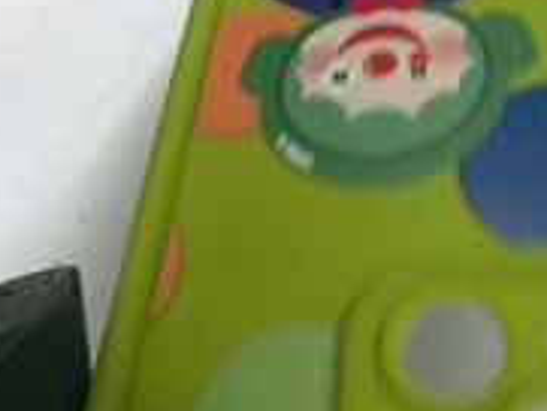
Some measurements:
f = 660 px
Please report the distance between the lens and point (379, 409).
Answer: about 8.9 centimetres
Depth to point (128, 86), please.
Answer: about 21.9 centimetres
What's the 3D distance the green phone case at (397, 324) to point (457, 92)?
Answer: about 4.4 centimetres
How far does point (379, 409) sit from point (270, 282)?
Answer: about 2.6 centimetres
